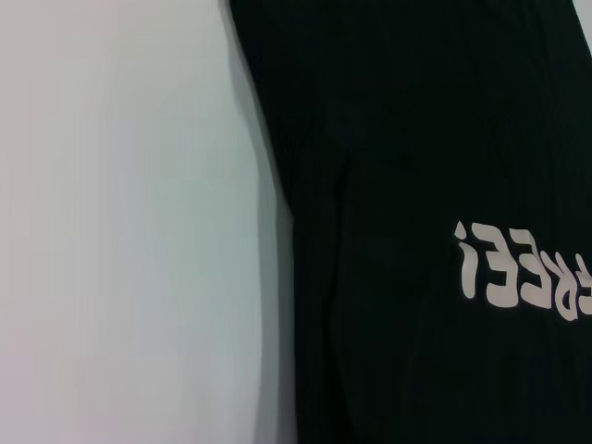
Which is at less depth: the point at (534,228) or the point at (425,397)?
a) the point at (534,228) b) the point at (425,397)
b)
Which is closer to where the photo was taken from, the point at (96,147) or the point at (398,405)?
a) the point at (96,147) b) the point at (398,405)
a)
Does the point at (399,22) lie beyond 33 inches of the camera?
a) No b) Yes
a)
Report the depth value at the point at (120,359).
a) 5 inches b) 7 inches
b)
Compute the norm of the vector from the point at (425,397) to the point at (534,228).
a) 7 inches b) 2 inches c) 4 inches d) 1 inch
a)
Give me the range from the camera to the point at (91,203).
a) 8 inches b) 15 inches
a)
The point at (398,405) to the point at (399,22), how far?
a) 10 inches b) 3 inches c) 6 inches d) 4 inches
a)
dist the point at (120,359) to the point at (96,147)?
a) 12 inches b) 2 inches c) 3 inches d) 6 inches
c)
